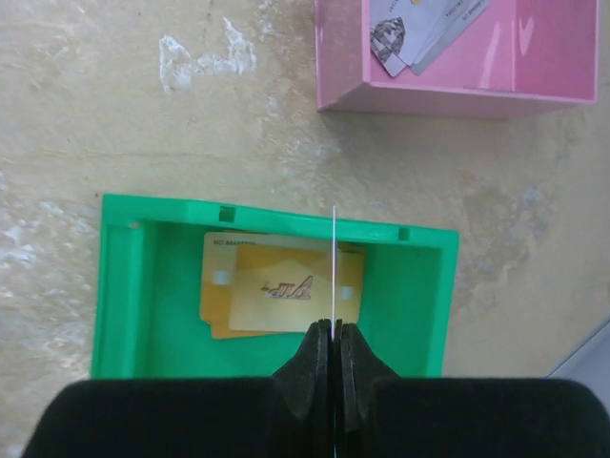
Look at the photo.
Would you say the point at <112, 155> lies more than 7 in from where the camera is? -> Yes
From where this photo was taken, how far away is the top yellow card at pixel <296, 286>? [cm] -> About 27.1 cm from the camera.
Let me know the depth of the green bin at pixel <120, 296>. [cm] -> Around 21.6 cm.
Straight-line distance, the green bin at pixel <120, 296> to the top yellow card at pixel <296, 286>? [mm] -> About 104 mm.
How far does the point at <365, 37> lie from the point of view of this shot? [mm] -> Roughly 201 mm from the viewpoint.
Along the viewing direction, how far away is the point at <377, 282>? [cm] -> 27.8 cm from the camera.
